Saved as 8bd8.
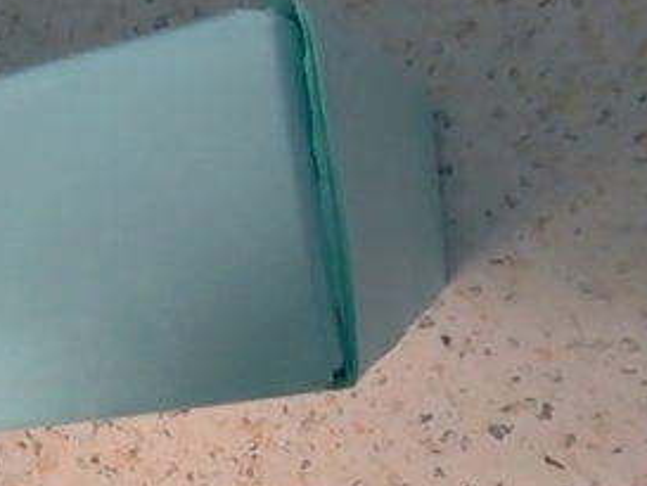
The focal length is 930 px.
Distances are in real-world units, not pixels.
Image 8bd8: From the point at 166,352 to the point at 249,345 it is 0.9 centimetres.
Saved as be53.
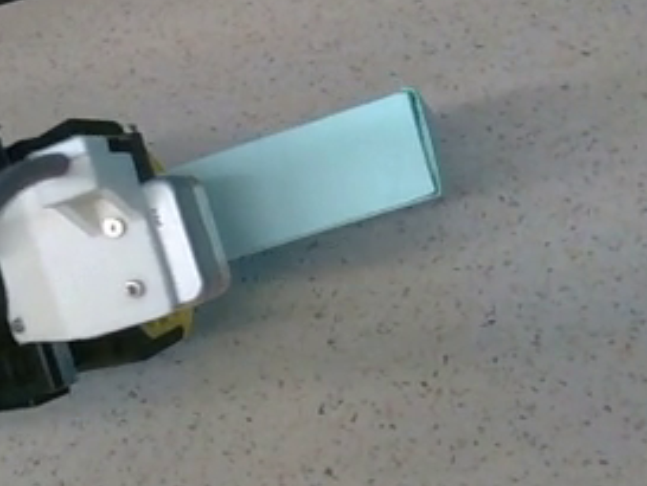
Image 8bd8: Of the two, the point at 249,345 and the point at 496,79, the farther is the point at 496,79.
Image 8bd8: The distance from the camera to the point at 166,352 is 9.8 centimetres.
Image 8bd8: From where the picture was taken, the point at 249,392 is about 9.7 centimetres away.
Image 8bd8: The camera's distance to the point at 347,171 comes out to 10.4 centimetres.
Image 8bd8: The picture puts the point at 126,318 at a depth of 9.9 centimetres.
